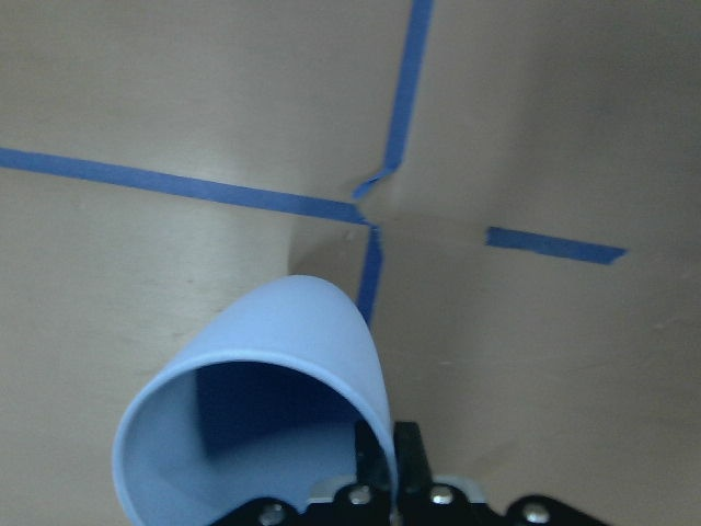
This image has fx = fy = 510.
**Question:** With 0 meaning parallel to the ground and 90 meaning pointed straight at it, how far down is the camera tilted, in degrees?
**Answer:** 76

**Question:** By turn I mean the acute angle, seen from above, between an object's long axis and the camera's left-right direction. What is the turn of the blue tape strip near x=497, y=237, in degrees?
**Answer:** 9

